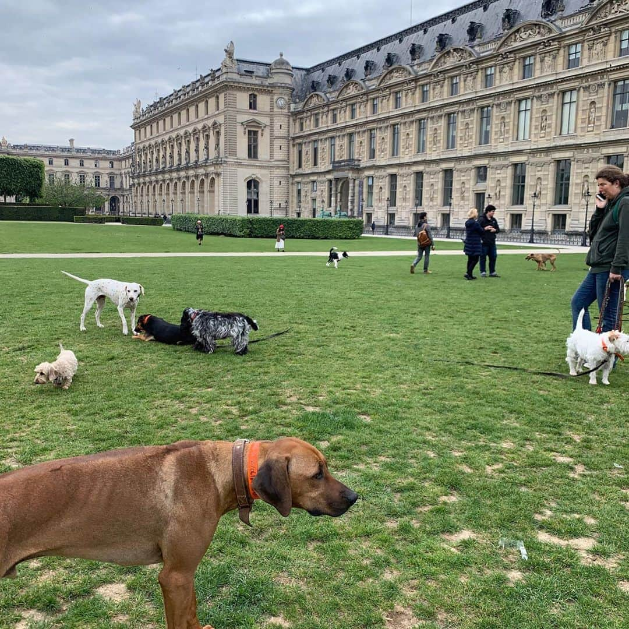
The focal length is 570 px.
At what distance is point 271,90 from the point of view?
74000 millimetres

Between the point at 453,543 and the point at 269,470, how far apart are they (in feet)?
5.02

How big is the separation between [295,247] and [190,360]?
82.8 feet

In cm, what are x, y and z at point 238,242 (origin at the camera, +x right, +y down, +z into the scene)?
(-472, -446, 3541)

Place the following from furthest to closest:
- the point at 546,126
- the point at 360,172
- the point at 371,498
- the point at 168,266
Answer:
the point at 360,172
the point at 546,126
the point at 168,266
the point at 371,498

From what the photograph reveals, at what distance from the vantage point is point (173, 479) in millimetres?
2438

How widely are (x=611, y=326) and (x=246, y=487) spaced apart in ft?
20.7

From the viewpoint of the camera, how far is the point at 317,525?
354 cm

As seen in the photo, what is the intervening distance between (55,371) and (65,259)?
627 inches

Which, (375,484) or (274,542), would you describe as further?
(375,484)

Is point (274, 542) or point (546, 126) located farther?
point (546, 126)

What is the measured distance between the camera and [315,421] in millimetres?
5191

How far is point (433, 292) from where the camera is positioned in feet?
45.4

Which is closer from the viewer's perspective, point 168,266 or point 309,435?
point 309,435

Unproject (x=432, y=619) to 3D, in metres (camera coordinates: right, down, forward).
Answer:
(0.57, 1.46, 2.74)

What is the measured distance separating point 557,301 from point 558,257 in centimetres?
1535

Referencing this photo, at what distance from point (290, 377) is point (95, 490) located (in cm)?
439

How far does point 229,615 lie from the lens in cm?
274

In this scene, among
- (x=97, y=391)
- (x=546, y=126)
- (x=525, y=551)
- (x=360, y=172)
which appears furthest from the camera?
(x=360, y=172)

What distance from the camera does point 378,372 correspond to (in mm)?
6926

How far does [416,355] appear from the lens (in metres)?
7.74

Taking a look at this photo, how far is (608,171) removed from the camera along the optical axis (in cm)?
651

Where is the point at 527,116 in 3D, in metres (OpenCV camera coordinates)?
(17.78, -16.47, 47.53)
